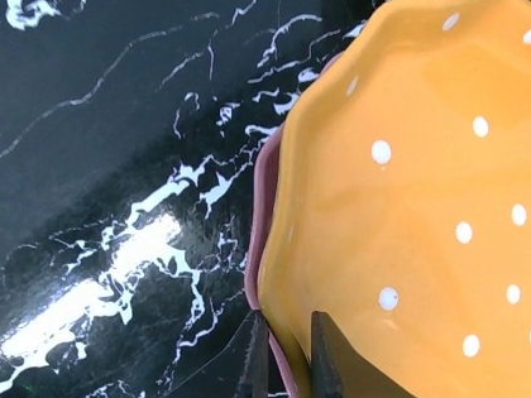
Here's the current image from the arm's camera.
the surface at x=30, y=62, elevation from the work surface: 0.000 metres.
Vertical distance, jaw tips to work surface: 0.087 metres.
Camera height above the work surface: 0.237 metres.
